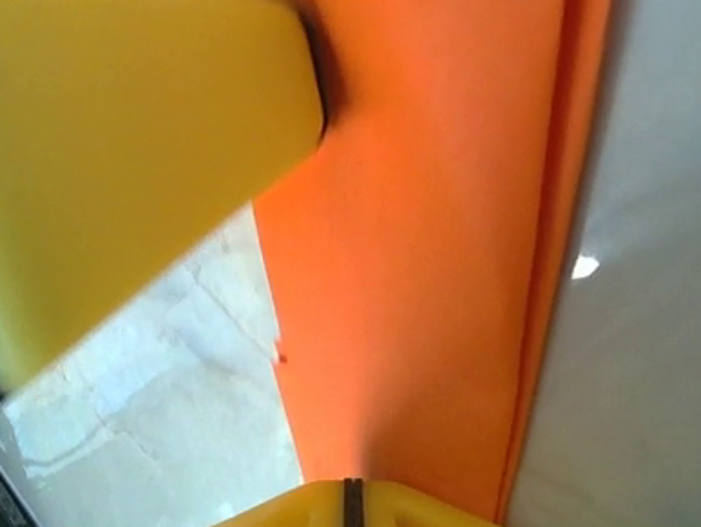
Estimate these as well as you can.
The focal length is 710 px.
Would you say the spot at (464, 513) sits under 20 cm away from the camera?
yes
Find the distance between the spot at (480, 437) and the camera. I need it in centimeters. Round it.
The camera is separated from the spot at (480, 437) by 7 cm.
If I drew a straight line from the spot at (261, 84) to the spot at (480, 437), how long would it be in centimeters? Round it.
The spot at (261, 84) and the spot at (480, 437) sit about 4 cm from each other.
